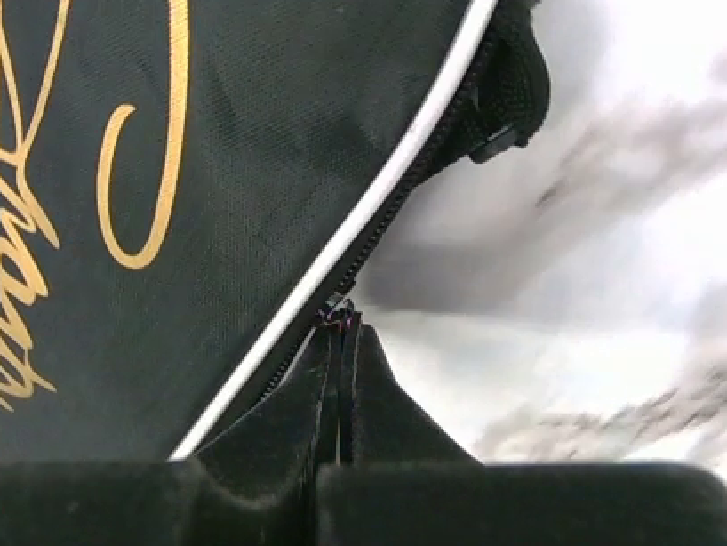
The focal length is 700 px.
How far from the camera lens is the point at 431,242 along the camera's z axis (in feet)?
0.488

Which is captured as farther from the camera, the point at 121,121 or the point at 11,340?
the point at 11,340

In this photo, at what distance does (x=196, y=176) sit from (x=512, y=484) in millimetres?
124

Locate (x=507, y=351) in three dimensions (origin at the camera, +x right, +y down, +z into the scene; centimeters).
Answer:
(3.2, 1.7, 15.6)

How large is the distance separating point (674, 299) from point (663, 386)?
2.1cm

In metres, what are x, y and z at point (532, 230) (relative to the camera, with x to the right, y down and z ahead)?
(0.034, -0.009, 0.141)

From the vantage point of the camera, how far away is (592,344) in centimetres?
14.8

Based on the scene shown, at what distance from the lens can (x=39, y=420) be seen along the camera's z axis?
0.655 feet

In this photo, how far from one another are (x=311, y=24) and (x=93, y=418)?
12.4cm

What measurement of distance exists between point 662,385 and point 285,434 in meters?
0.095

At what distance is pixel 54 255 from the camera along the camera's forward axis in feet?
0.569

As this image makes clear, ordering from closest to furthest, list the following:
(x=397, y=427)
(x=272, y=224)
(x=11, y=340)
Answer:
(x=397, y=427), (x=272, y=224), (x=11, y=340)

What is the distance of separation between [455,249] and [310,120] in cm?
4.2

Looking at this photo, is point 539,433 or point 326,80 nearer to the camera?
point 326,80

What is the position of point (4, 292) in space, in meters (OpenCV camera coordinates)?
(-0.095, 0.005, 0.186)

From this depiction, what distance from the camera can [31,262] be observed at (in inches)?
7.00

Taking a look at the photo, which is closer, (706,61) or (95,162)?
(706,61)

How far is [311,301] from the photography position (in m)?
0.142

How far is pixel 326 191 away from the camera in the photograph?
0.133 meters

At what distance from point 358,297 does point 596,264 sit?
53 millimetres

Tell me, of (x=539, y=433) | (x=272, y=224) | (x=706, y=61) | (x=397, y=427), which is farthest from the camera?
(x=539, y=433)

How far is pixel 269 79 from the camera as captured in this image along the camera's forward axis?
13.0cm

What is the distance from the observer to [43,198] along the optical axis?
0.548 feet
